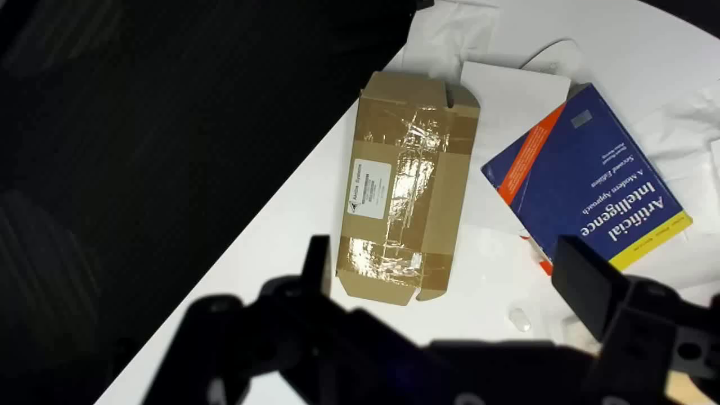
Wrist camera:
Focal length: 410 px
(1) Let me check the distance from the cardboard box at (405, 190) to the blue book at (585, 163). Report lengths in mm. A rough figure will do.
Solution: approximately 242 millimetres
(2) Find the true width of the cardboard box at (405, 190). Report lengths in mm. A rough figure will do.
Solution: approximately 149 millimetres
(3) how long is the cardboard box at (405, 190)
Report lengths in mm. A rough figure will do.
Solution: approximately 311 millimetres
